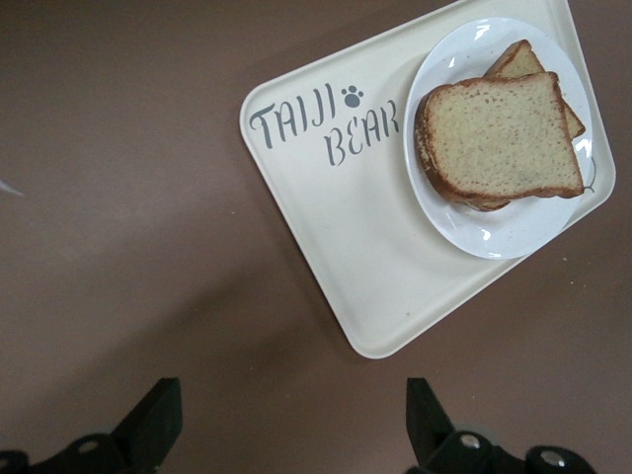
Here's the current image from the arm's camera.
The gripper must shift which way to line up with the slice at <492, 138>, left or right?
right
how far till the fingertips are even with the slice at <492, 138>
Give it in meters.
~0.17 meters
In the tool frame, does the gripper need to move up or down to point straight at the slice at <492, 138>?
up
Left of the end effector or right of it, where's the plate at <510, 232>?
right
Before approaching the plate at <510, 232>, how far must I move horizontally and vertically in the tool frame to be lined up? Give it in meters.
0.21 meters to the right, then 0.05 meters up
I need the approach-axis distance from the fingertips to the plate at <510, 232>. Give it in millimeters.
~243 millimeters
